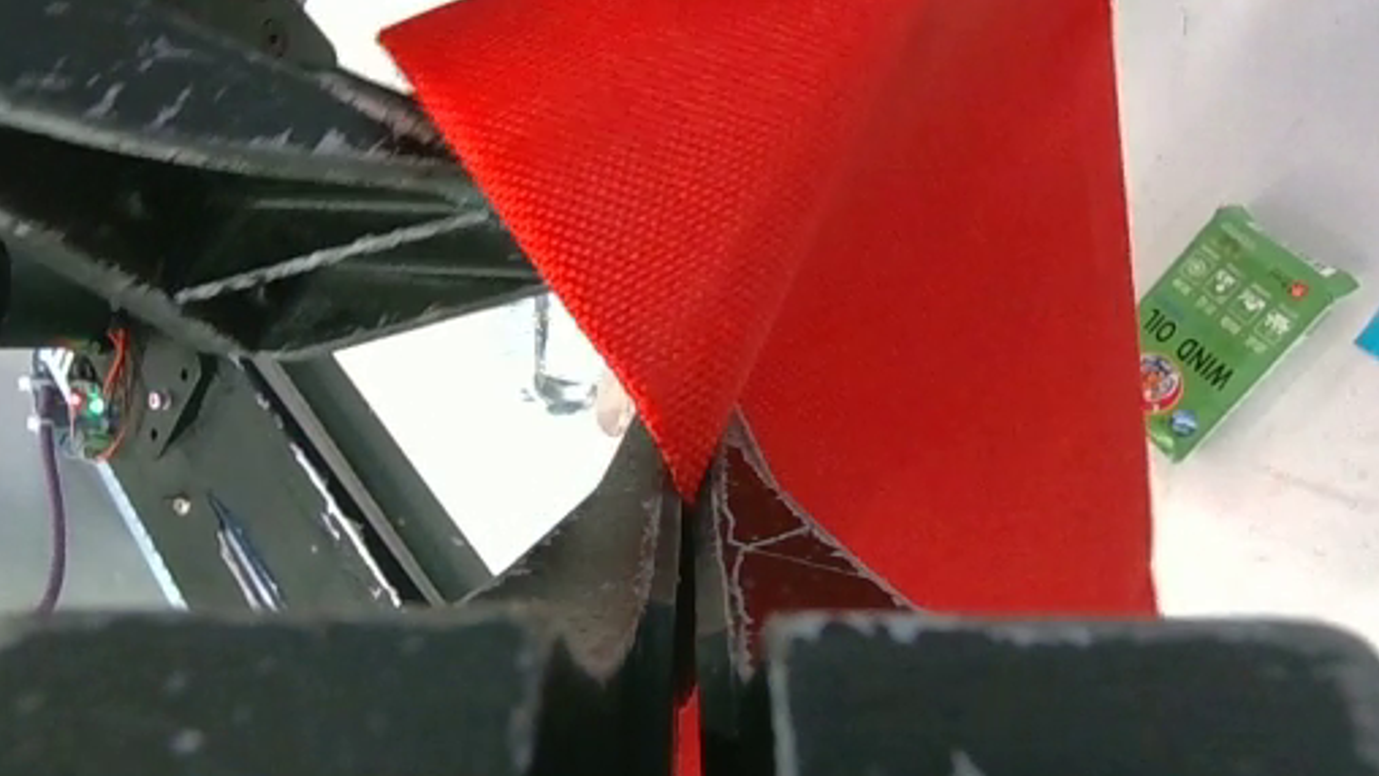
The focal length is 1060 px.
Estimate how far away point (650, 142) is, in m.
0.12
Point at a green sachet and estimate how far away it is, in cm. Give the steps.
Location: (1239, 297)
Endpoints: (1165, 271), (1266, 374)
Size in the image = √((1266 − 1165)² + (374 − 271)²) = 144 px
Real size ≈ 3.4 cm
Distance from the camera = focal length × real size ÷ size in the image = 1060 × 3.4 ÷ 144 = 25.0 cm
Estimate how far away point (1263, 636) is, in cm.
3.5
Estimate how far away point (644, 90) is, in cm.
12.1
